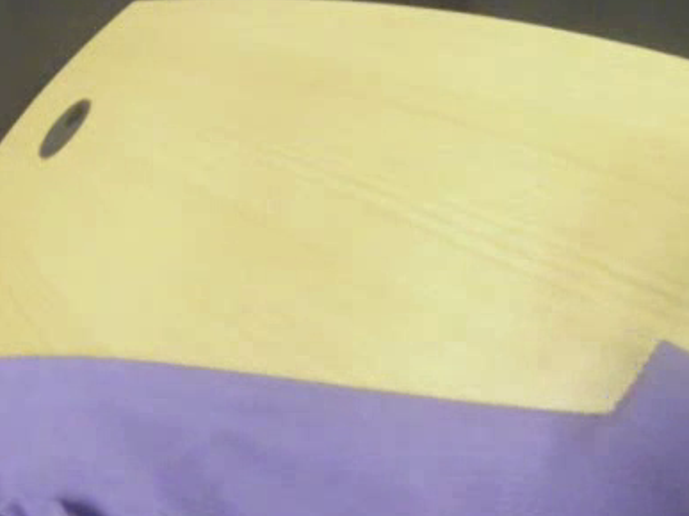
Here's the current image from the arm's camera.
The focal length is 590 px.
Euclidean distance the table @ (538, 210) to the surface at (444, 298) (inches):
1.6
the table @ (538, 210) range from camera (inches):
6.3
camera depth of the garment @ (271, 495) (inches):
6.3
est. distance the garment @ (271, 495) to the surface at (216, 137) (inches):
6.7
